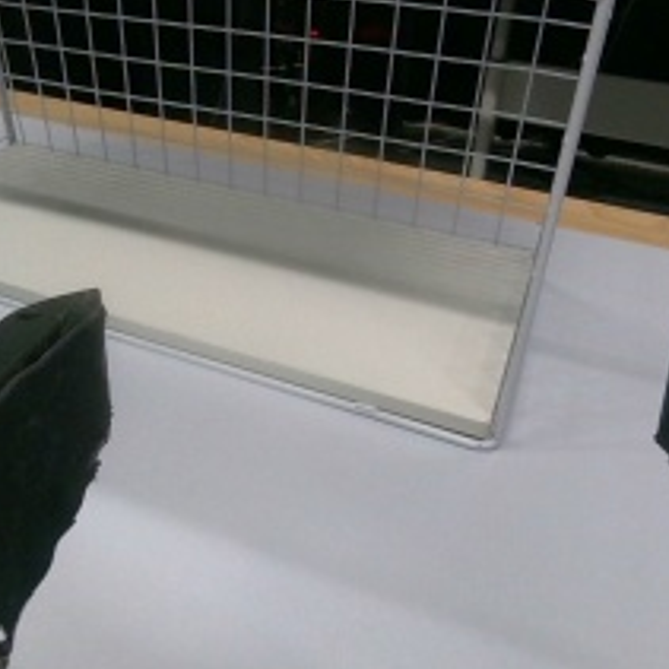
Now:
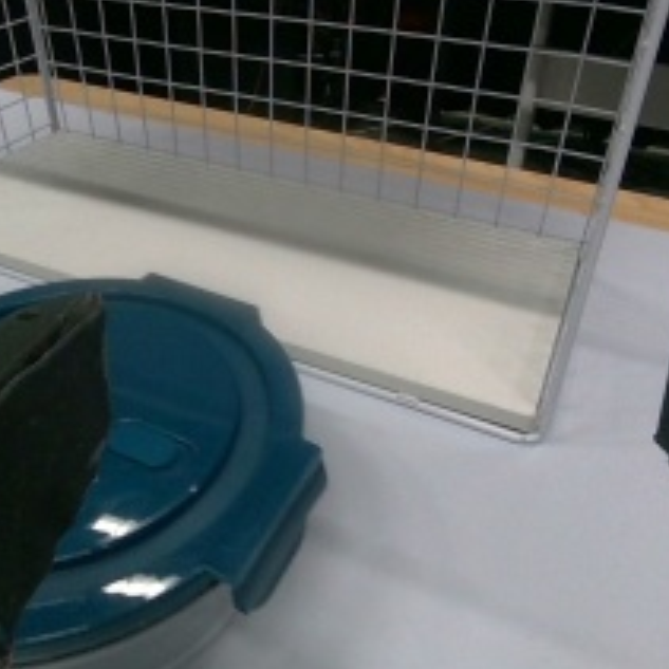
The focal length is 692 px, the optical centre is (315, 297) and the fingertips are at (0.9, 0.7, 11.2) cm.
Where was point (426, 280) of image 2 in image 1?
[384, 290]
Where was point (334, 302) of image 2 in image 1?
[292, 313]
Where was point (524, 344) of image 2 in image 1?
[480, 351]
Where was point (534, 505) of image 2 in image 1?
[491, 511]
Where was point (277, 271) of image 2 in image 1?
[236, 283]
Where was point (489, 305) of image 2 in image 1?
[446, 314]
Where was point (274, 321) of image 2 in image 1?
[232, 333]
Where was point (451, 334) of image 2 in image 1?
[408, 343]
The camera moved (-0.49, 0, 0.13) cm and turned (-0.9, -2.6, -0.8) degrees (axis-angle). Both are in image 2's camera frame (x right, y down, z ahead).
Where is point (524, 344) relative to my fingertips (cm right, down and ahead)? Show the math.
In image 1: (480, 351)
Lens distortion: small
Without the rotation = (480, 351) rotated by (0.9, 2.6, 0.8) degrees = (513, 343)
Shift in x = 513 - 524 = -11 px
Pixels from centre = 513 - 315 = 198 px
Depth = (focal length * move right - pixels from centre * move ahead) / shift = (692 * (-0.49) - 198 * 0.13) / (-11) = (-339.08 - 25.74) / (-11) = -364.82 / (-11) = 33.2 cm
Right of the camera = (x - centre x) * depth / focal length = (524 - 315) * 33.2 / 692 = 10.0 cm
Down from the camera = (y - centre y) * depth / focal length = (344 - 297) * 33.2 / 692 = 2.3 cm
From the fingertips = (right, down, depth) - fingertips = (10.0, 2.3, 33.2) - (0.9, 0.7, 11.2) = (9.1, 1.6, 22.0) cm
Between the fingers? no
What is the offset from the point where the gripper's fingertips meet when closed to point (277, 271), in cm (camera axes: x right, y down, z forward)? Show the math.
In image 1: (236, 283)
Lens distortion: small
Without the rotation = (236, 283) rotated by (0.9, 2.6, 0.8) degrees = (268, 271)
Shift in x = 268 - 277 = -9 px, too small to triangulate
Depth: about 37.6 cm
Right of the camera = (x - centre x) * depth / focal length = (277 - 315) * 37.6 / 692 = -2.1 cm
Down from the camera = (y - centre y) * depth / focal length = (271 - 297) * 37.6 / 692 = -1.4 cm
From the fingertips = (right, down, depth) - fingertips = (-2.1, -1.4, 37.6) - (0.9, 0.7, 11.2) = (-3.0, -2.1, 26.4) cm
Between the fingers? no
